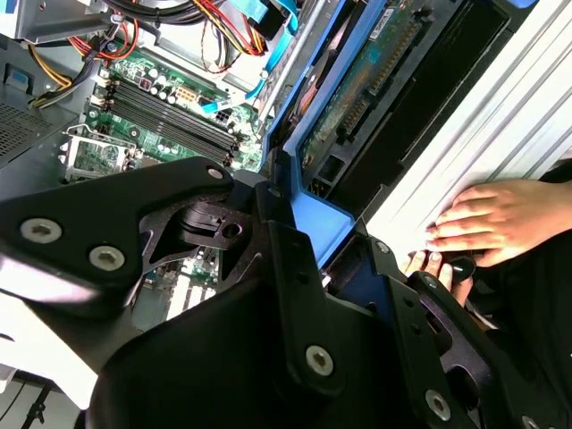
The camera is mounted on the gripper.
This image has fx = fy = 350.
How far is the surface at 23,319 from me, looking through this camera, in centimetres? 6.3 cm
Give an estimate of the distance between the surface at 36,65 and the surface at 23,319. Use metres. 0.383 m
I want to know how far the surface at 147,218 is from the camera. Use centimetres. 8.3 cm
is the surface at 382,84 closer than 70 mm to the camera No
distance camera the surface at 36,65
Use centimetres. 34.6 cm
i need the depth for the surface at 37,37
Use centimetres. 21.1 cm
